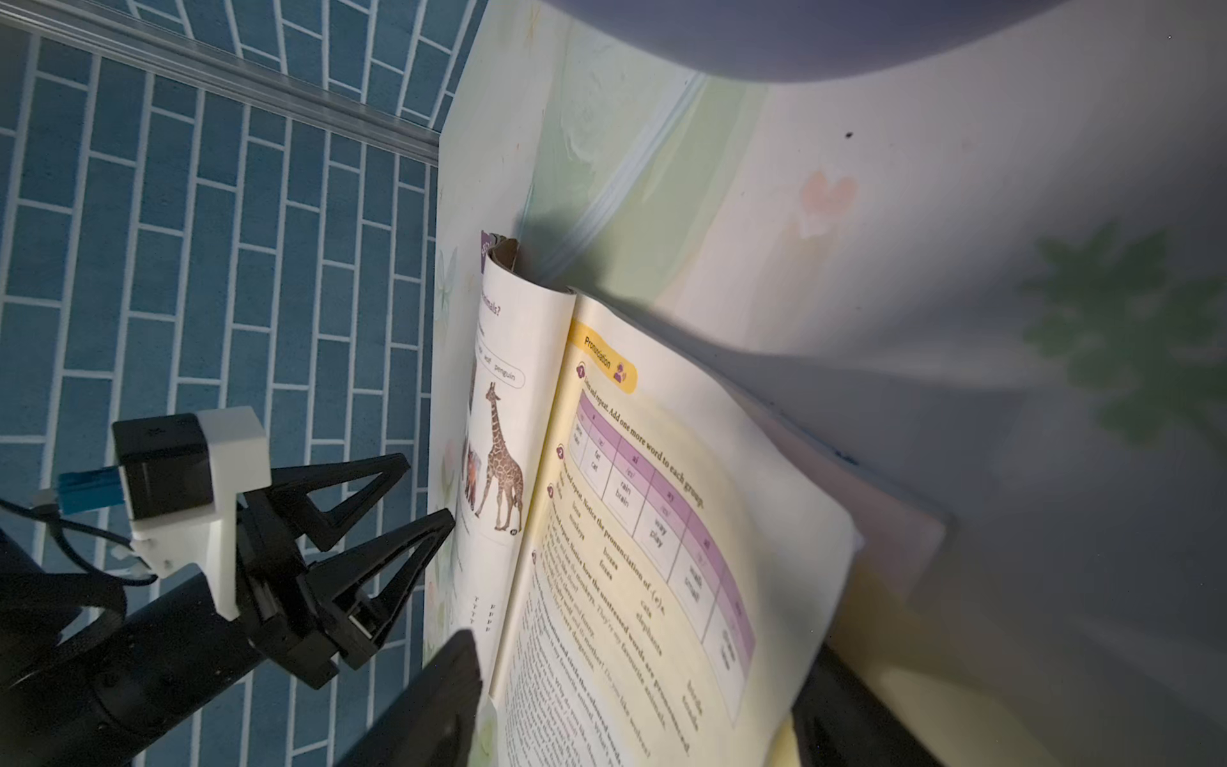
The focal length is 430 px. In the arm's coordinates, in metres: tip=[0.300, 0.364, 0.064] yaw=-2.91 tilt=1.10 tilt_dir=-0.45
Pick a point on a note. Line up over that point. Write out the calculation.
Note: pixel (880, 596)
Spot straight below the gripper: (746, 608)
Gap right in the picture ≈ 0.031 m
Gap up in the picture ≈ 0.008 m
Picture right, in the arm's axes = (cos(yaw), sin(yaw)) = (cos(-2.91), sin(-2.91)) = (-0.973, -0.230)
Picture up, in the arm's axes = (-sin(yaw), cos(yaw)) = (0.230, -0.973)
Move = gap right * picture right + gap up * picture up = 0.031 * (-0.973, -0.230) + 0.008 * (0.230, -0.973) = (-0.028, -0.015) m
Target = tip + move = (0.300, 0.364) + (-0.028, -0.015) = (0.272, 0.349) m
Distance to move = sqrt((-0.028)^2 + (-0.015)^2) = 0.032 m
Lined up to begin with (within 0.02 m)? 0.032 >= 0.02, so no
